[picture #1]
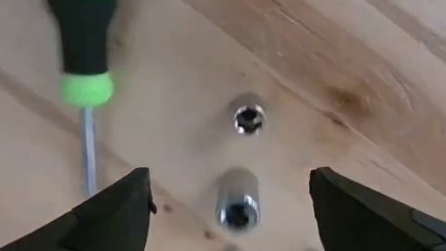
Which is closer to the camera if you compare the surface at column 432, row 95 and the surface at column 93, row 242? surface at column 93, row 242
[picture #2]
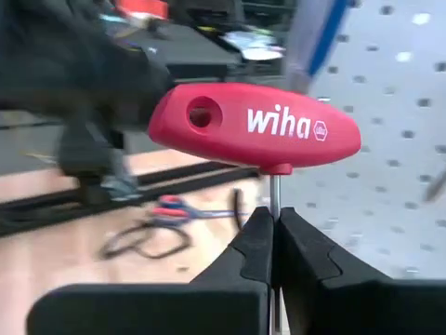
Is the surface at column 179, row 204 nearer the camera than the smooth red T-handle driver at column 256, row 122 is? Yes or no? no
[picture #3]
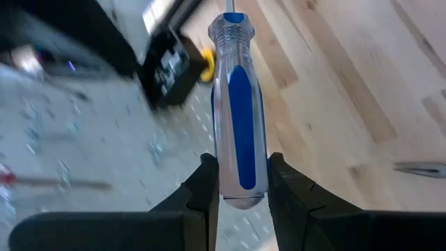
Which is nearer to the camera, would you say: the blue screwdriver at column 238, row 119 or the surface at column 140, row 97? blue screwdriver at column 238, row 119
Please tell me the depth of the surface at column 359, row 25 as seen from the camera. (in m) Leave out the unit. 0.357
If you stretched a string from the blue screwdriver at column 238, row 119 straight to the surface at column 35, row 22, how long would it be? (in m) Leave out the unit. 0.100
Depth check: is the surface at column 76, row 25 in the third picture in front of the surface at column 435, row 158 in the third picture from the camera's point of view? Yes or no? yes
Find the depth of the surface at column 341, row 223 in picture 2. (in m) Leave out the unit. 0.278
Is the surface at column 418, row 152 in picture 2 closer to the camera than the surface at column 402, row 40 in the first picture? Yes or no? no
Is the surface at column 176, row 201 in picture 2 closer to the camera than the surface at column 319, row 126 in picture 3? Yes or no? no
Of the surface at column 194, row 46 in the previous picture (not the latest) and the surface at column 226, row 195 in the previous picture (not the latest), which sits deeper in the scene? surface at column 194, row 46 in the previous picture (not the latest)
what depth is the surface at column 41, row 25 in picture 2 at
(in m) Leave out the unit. 0.137
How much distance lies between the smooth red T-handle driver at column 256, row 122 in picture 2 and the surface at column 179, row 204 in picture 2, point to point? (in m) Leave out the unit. 0.580
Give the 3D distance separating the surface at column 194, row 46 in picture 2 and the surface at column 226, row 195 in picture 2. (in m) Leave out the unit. 0.593
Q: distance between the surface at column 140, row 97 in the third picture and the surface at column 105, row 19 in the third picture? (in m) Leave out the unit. 0.283
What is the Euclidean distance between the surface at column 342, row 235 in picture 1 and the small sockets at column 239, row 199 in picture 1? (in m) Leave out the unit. 0.065
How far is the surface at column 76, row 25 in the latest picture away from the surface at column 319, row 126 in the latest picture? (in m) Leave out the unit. 0.387
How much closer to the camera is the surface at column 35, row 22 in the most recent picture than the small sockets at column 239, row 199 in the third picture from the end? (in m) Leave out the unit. 0.049
